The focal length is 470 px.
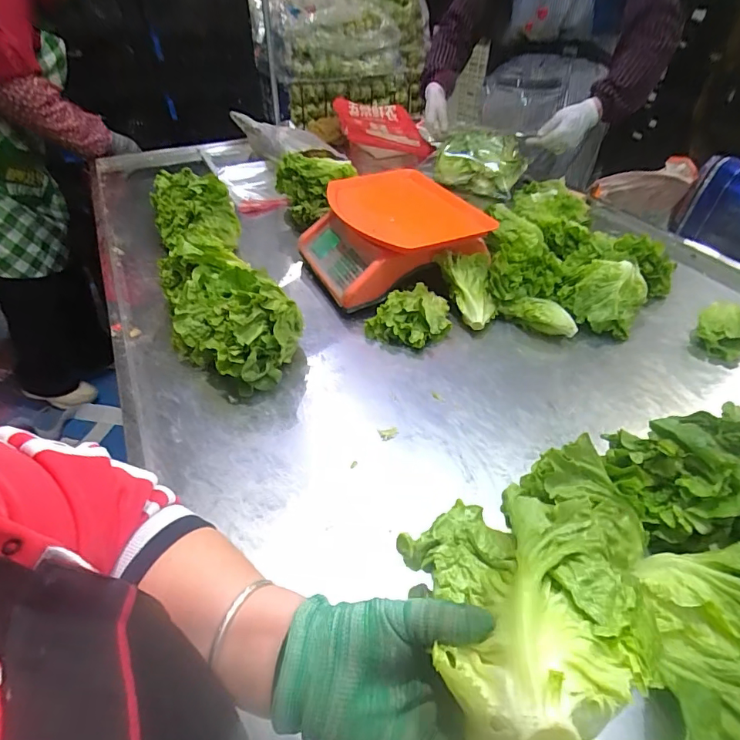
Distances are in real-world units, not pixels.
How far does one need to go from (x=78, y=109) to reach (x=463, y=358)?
1324 millimetres

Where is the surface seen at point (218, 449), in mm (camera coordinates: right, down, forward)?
(-189, 98, 586)

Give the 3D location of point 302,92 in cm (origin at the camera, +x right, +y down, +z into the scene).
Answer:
(-28.8, -118.8, 201.0)

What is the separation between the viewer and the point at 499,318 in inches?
31.36

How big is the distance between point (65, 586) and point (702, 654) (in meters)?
0.46

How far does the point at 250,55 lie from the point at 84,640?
240.4 centimetres

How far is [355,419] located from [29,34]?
4.242 ft

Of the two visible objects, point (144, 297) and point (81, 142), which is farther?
point (81, 142)

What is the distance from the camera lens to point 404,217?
3.057ft

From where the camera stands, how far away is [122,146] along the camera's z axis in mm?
1385

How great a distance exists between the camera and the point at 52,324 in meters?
1.74

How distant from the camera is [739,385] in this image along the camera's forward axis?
0.71 metres

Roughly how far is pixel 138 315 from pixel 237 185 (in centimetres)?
60.2

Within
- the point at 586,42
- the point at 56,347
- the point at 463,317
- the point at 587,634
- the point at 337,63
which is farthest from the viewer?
the point at 337,63

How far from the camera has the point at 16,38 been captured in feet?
3.56

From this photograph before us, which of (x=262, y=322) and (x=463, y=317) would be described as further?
(x=463, y=317)

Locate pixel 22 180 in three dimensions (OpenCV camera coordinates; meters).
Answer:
(-0.980, -0.534, 1.327)

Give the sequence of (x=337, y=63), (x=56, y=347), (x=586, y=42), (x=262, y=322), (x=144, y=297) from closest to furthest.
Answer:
1. (x=262, y=322)
2. (x=144, y=297)
3. (x=586, y=42)
4. (x=56, y=347)
5. (x=337, y=63)

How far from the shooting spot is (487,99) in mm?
1347

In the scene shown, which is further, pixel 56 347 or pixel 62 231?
pixel 56 347

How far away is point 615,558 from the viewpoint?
11.82 inches

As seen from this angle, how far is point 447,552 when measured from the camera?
305 millimetres

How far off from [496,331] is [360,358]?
229 millimetres
